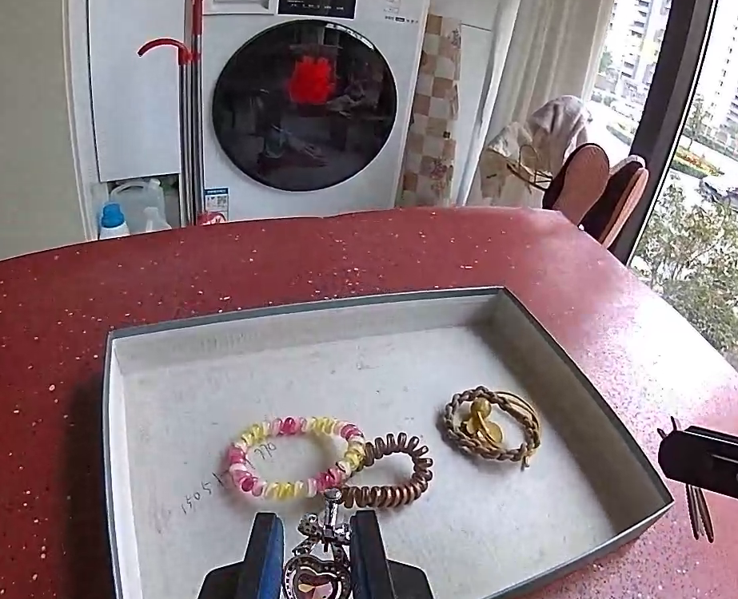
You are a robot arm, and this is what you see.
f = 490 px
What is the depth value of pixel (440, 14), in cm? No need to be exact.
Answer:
It's about 129 centimeters away.
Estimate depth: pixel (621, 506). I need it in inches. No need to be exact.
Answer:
It's 10 inches away.
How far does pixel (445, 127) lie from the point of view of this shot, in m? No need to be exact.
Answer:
Somewhere near 1.47 meters.
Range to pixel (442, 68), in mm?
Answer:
Pixel (442, 68) sits about 1365 millimeters away.
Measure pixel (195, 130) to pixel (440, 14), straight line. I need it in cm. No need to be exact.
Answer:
It comes to 80 centimeters.
